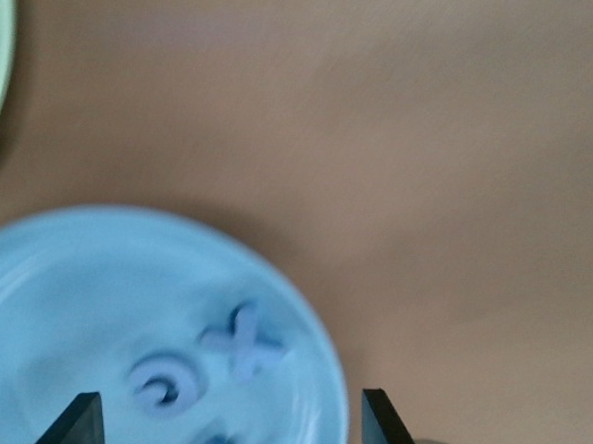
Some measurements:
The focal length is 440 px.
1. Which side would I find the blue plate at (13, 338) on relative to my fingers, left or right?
left
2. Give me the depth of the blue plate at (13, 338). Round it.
8 inches
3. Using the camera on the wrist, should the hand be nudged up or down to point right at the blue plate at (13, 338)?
up
